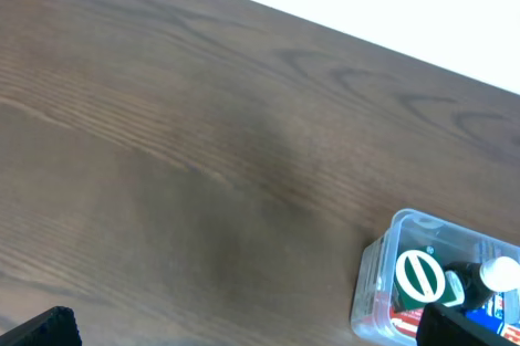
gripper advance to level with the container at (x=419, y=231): 0.254 meters
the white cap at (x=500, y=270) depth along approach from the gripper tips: 0.199 meters
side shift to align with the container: right: 0.192 meters
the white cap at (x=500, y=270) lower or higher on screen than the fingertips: higher
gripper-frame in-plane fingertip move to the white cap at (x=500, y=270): right: 0.245 meters, down: 0.136 meters
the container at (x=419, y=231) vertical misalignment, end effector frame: down: 0.127 meters
